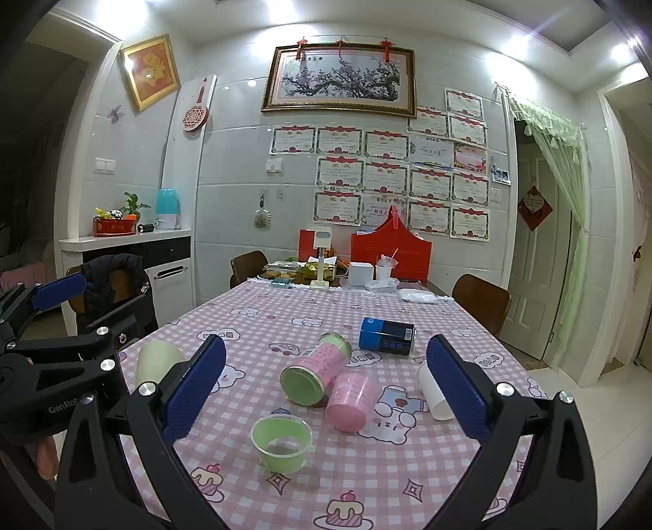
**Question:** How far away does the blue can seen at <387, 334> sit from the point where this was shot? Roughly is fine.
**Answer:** Roughly 47 centimeters from the viewpoint.

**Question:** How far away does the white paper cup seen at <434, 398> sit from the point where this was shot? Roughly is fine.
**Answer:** Roughly 29 centimeters from the viewpoint.

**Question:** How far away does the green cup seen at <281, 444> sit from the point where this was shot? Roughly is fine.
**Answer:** Roughly 24 centimeters from the viewpoint.

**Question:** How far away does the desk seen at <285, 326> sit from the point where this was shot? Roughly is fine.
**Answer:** Roughly 60 centimeters from the viewpoint.

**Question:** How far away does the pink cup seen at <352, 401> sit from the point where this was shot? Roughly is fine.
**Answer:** Roughly 27 centimeters from the viewpoint.

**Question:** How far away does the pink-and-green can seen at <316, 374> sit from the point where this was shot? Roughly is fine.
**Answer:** Roughly 31 centimeters from the viewpoint.

